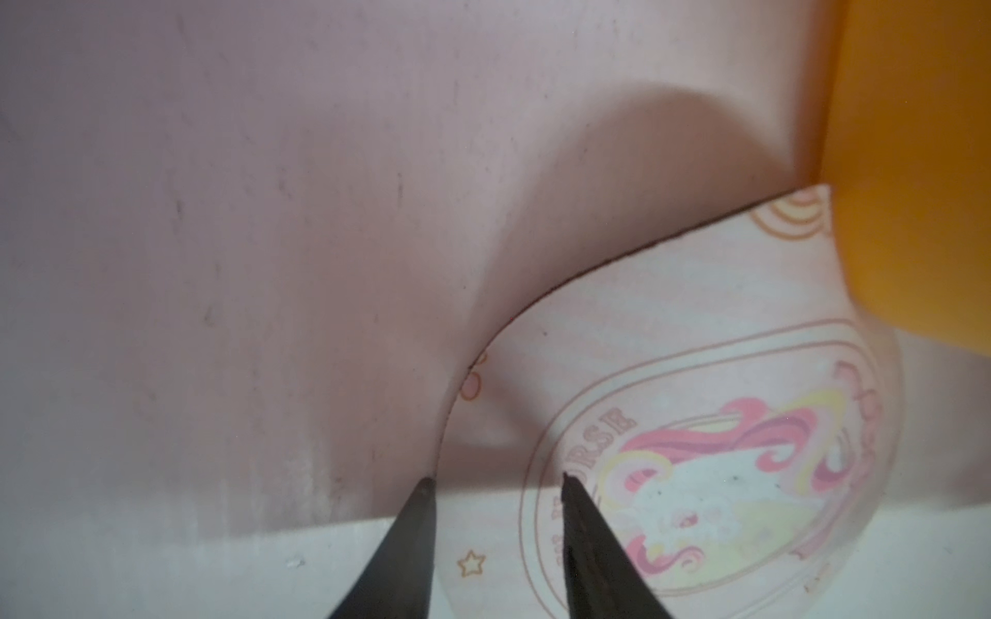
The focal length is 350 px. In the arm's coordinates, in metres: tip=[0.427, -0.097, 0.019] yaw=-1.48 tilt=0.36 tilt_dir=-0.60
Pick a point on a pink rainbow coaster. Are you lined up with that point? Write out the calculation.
Pink rainbow coaster: pixel (697, 379)
Spot straight below the gripper: (495, 501)
Error right in the picture ~ 0.054 m
Error up in the picture ~ 0.030 m
Picture right, in the arm's axes = (cos(yaw), sin(yaw)) = (cos(-1.48), sin(-1.48)) = (0.091, -0.996)
Picture up, in the arm's axes = (-sin(yaw), cos(yaw)) = (0.996, 0.091)
Move = error right * picture right + error up * picture up = 0.054 * (0.091, -0.996) + 0.030 * (0.996, 0.091) = (0.035, -0.051) m
Target = tip + move = (0.427, -0.097) + (0.035, -0.051) = (0.462, -0.148) m
Length of the move = sqrt(0.035**2 + (-0.051)**2) = 0.062 m
Lined up (within 0.02 m)? 0.062 >= 0.02, so no
